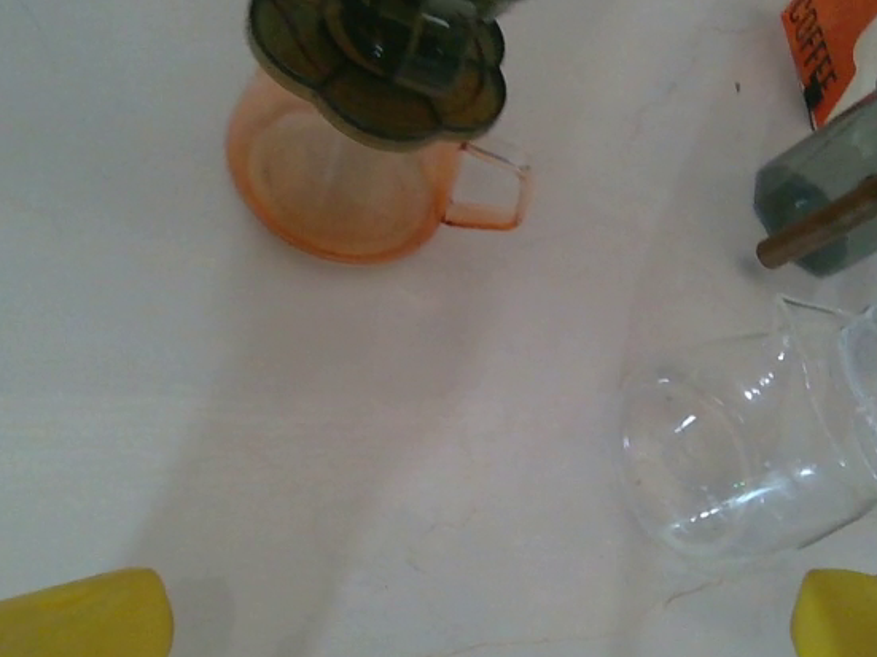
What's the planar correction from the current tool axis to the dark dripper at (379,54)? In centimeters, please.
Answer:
Move 3.2 centimeters to the left and 7.6 centimeters up.
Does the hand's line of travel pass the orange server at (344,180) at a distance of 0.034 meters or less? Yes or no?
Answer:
No.
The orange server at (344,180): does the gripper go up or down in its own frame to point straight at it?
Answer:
It's up in the gripper's frame.
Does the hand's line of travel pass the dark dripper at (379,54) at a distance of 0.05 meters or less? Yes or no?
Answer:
No.
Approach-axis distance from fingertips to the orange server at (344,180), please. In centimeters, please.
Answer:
23.6 centimeters from the fingertips.
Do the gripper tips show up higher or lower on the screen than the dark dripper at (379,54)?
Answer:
The gripper tips are lower in the image.
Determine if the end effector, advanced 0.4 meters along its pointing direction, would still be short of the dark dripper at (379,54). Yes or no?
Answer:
No.
